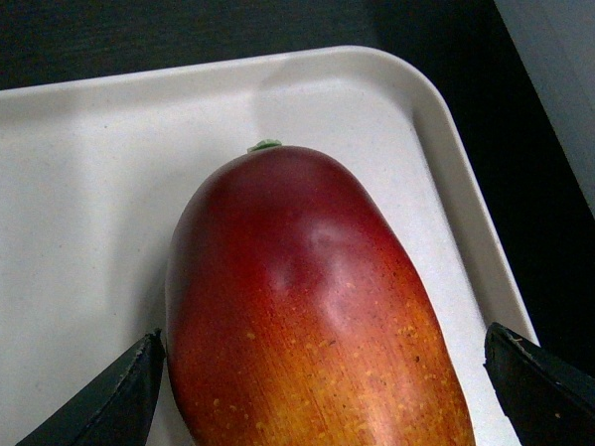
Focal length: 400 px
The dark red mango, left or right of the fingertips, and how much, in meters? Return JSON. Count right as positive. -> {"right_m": -0.004}
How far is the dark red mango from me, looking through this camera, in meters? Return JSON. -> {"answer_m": 0.071}
